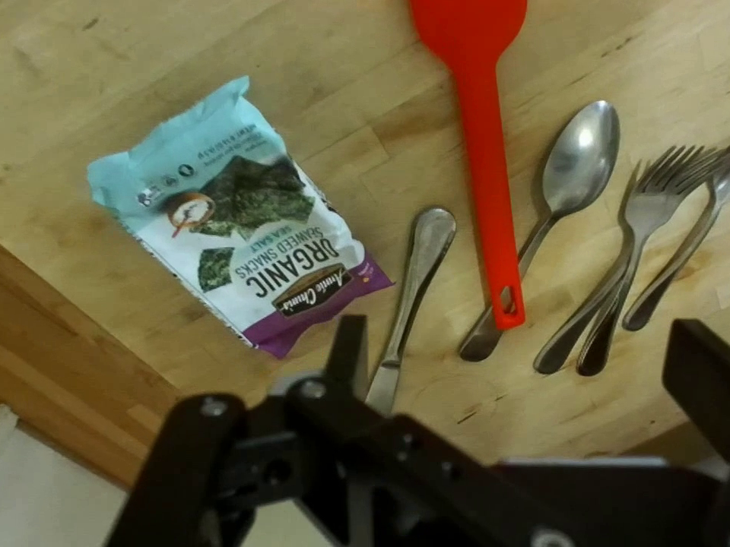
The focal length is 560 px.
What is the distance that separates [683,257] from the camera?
358mm

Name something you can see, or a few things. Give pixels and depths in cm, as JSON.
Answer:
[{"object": "bright red flat spatula", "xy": [484, 137], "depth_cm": 29.2}, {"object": "silver table knife", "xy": [429, 238], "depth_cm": 32.8}, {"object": "light wood tabletop", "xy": [345, 46], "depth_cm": 27.0}, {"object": "shiny metal fork", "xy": [647, 215], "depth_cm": 33.5}]

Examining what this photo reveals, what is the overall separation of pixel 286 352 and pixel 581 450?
29.1cm

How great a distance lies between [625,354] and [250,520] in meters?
0.369

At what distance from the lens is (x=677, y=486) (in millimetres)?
86

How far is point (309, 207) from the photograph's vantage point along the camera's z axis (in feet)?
0.879

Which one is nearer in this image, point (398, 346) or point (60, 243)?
point (60, 243)

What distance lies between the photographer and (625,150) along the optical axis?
31.4cm

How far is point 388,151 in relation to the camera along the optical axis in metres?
0.302

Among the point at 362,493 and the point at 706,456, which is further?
the point at 706,456

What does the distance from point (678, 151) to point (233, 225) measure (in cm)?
25.6

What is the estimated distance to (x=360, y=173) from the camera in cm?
30.8

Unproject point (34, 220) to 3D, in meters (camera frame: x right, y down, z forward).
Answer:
(-0.173, -0.028, 0.309)

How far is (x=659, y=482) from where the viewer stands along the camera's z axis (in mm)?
88

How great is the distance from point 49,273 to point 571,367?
350 mm

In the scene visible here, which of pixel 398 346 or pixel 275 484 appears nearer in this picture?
pixel 275 484

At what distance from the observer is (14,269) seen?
135.3 cm

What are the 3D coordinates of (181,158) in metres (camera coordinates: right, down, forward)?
(-0.080, -0.050, 0.251)
